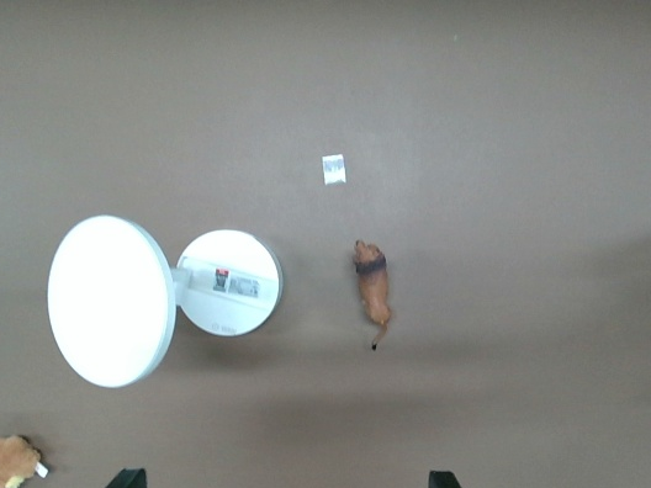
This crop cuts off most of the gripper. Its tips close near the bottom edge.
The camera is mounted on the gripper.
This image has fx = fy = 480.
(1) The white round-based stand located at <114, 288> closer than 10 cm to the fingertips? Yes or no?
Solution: no
